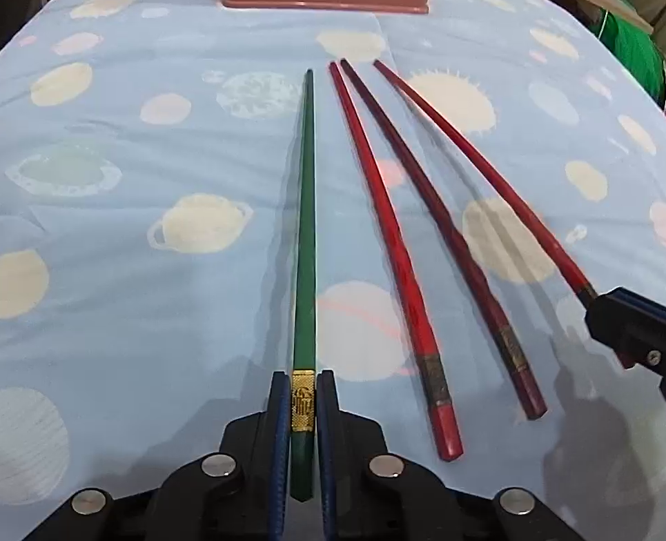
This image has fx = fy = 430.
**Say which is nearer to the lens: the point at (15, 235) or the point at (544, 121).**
the point at (15, 235)

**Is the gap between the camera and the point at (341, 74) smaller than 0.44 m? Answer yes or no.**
yes

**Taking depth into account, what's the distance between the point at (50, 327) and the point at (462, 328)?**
0.166 m

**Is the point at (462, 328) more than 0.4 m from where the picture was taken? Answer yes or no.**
no

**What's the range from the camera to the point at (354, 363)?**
0.153 m

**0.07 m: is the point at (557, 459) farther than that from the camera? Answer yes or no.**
yes

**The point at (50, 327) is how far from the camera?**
0.139 m

